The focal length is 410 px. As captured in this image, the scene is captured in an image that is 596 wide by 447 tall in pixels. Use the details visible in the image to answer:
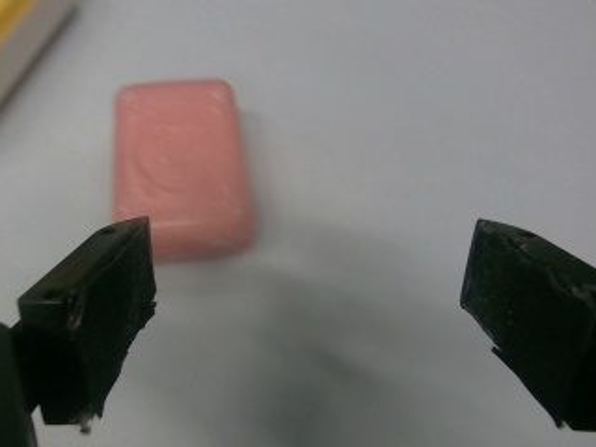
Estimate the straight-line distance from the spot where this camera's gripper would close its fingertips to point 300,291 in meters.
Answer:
0.062

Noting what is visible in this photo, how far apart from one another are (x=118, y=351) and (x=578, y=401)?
0.265ft

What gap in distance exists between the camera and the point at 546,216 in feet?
0.670

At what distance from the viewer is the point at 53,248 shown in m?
0.163

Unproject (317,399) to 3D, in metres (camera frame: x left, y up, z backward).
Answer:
(-0.007, -0.066, -0.153)

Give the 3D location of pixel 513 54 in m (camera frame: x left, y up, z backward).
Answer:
(-0.130, 0.102, -0.254)

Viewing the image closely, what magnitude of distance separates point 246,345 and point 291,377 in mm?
21

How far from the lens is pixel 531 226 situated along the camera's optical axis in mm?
201

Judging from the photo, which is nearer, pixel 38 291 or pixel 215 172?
pixel 38 291

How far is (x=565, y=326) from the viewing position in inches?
2.78

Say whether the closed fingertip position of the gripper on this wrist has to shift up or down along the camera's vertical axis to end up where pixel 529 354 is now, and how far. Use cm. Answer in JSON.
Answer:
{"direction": "down", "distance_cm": 1.8}

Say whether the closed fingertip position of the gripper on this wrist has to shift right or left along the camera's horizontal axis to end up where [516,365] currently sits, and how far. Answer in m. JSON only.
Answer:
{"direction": "right", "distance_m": 0.042}

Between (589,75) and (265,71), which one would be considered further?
(589,75)

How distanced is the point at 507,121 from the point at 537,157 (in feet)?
0.082

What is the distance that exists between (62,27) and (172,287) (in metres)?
0.168

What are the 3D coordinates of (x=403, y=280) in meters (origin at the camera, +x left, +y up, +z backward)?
(-0.045, -0.025, -0.179)

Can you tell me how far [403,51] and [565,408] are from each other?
0.218 m

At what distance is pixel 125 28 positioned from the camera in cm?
22.3

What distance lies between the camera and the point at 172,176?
15.1cm

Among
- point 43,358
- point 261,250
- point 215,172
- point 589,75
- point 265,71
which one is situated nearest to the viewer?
point 43,358

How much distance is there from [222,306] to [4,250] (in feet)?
0.311

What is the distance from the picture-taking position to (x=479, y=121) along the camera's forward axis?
0.226 meters

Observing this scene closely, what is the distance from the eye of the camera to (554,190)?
0.695 feet

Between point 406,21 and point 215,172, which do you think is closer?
point 215,172

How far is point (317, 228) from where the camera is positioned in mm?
184

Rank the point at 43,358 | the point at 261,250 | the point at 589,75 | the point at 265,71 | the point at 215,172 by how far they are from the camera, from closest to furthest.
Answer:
the point at 43,358
the point at 215,172
the point at 261,250
the point at 265,71
the point at 589,75

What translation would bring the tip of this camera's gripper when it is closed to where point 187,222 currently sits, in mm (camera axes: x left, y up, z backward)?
(40, 7, -31)
